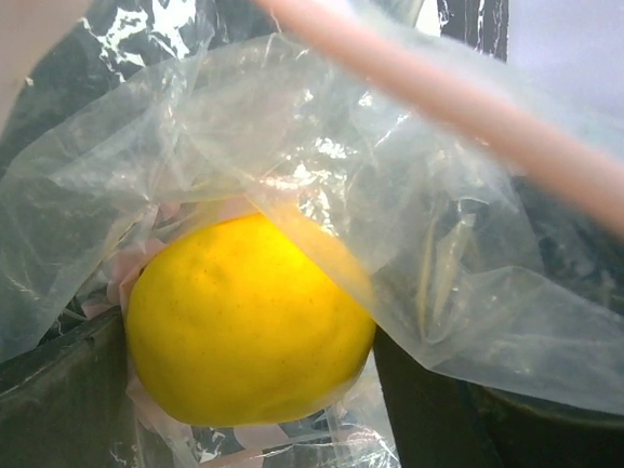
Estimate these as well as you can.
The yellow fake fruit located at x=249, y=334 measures 58 millimeters across.
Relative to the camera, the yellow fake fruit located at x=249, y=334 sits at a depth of 111 millimeters.
